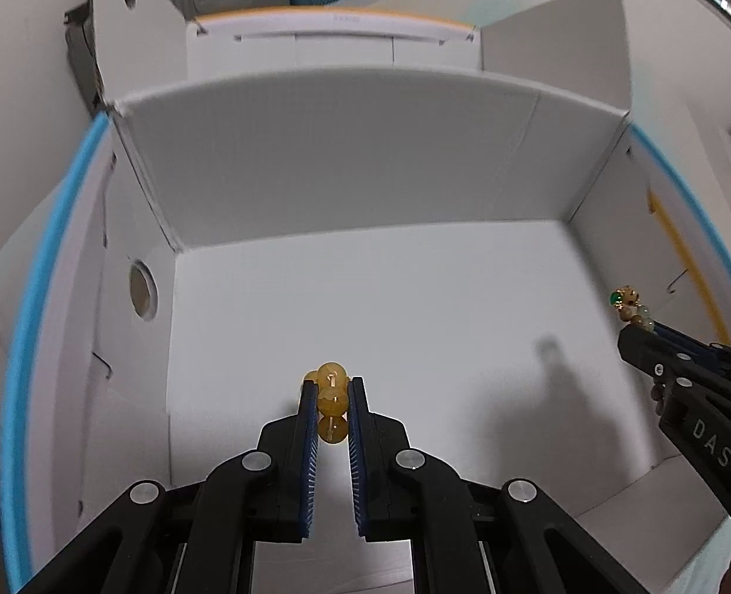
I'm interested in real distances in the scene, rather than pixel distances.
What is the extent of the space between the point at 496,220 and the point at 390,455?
238 mm

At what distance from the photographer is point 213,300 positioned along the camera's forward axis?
0.700 feet

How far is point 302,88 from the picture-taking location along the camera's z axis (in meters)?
0.155

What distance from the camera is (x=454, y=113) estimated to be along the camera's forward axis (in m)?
0.183

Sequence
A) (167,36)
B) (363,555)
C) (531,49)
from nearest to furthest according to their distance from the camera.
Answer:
1. (363,555)
2. (167,36)
3. (531,49)

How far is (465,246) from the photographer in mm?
256

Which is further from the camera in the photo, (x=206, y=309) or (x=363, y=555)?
(x=206, y=309)

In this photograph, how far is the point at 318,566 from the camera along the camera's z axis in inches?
5.71

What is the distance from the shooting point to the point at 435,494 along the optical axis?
0.062m

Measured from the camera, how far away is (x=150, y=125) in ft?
0.475

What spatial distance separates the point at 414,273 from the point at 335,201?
0.229 ft

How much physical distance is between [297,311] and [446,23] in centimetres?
38.8

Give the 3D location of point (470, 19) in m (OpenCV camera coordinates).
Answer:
(0.269, -0.663, 0.654)

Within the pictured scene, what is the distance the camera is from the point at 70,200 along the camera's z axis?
0.100m

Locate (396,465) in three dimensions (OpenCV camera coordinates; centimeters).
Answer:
(0.7, 3.6, 7.1)

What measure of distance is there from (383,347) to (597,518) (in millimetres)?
187
